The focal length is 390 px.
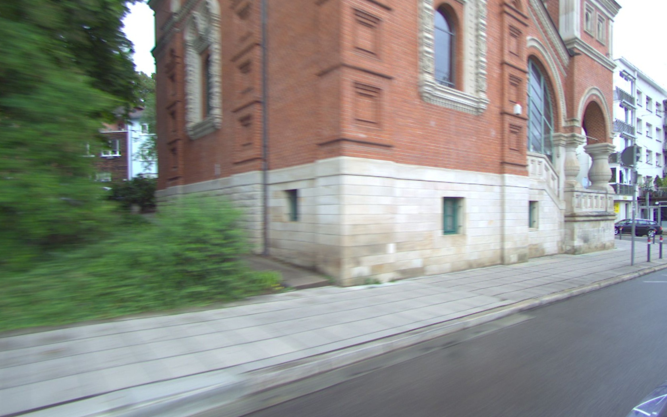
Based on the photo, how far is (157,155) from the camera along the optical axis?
61.5 ft

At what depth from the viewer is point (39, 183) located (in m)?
5.57

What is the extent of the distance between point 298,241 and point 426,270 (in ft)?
10.5

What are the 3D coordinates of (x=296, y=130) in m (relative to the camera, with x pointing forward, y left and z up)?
(9.39, 0.87, 1.78)

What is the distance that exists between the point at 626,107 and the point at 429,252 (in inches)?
1481

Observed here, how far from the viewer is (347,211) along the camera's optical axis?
7.89 meters

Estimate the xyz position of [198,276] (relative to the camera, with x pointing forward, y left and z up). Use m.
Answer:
(6.37, 2.20, -1.07)

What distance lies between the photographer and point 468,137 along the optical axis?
10.8 meters

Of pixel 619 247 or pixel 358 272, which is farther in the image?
pixel 619 247

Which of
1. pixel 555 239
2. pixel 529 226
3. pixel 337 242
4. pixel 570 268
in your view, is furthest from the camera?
pixel 555 239

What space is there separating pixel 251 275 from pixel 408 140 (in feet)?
15.4

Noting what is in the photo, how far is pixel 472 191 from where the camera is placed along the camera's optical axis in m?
10.9

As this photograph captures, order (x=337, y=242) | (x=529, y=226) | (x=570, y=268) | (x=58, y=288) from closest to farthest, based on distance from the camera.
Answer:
(x=58, y=288) → (x=337, y=242) → (x=570, y=268) → (x=529, y=226)

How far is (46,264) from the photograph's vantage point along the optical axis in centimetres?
557

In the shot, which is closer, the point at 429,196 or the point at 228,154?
the point at 429,196

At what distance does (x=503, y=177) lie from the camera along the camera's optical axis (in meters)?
11.9

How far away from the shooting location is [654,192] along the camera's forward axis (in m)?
39.5

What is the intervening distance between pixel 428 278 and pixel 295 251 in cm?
317

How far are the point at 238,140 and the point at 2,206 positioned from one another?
6.37 meters

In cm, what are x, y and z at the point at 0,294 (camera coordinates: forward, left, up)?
(481, 411, -102)

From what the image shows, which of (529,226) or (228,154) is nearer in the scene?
(228,154)

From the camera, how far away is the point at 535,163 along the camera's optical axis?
1401cm

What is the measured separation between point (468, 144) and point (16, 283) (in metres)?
10.0
